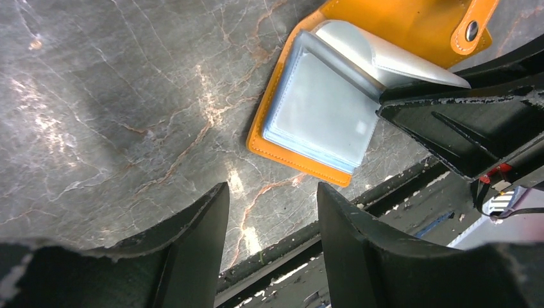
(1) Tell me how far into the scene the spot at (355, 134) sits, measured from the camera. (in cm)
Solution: 20.9 cm
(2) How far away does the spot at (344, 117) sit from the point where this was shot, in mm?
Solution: 198 mm
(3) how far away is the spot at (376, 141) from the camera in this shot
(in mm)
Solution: 242 mm
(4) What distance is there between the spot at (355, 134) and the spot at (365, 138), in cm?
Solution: 1.2 cm
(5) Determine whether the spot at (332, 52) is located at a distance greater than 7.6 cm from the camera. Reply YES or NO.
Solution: YES
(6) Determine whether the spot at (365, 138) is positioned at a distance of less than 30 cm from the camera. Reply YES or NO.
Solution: YES
